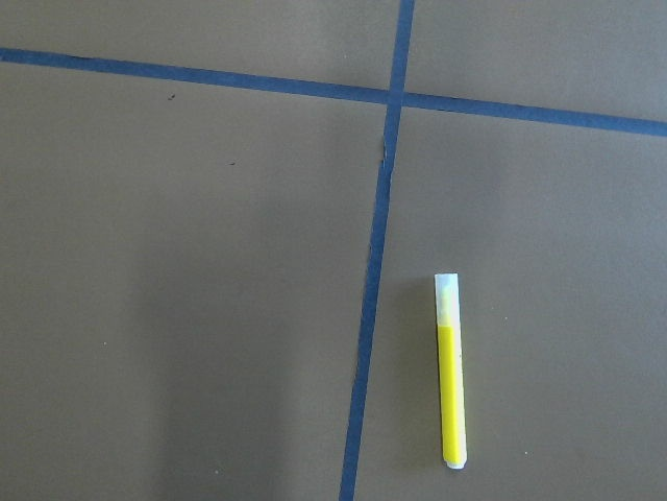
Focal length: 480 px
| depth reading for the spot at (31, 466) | 13.6 inches. |
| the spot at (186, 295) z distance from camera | 13.6 inches. |
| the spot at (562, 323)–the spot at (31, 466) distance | 15.4 inches. |
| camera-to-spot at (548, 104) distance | 13.5 inches. |
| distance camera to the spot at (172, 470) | 13.5 inches. |
